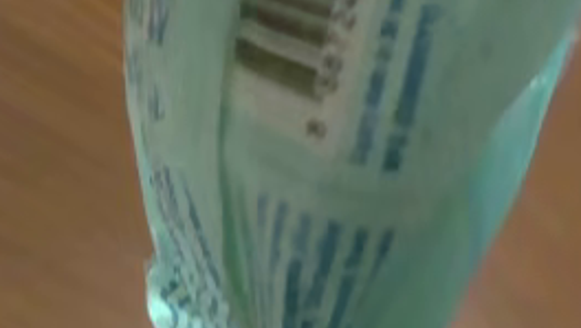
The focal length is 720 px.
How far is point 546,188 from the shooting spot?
0.973ft

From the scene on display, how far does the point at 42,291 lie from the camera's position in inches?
11.03

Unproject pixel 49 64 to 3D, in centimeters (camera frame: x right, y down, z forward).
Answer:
(-9.1, -3.7, 27.3)

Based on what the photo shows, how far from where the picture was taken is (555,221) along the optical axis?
299mm

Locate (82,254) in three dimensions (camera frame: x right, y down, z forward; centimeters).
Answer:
(-8.0, 3.5, 28.0)

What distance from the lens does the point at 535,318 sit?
0.30m

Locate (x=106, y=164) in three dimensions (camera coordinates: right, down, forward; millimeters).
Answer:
(-70, 0, 278)

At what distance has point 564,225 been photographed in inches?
11.78

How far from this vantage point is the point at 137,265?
0.928ft

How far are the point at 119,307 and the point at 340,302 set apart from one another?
0.748 feet

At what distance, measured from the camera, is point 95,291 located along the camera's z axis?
0.28m

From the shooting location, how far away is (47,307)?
28.1cm

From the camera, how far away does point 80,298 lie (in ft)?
0.93
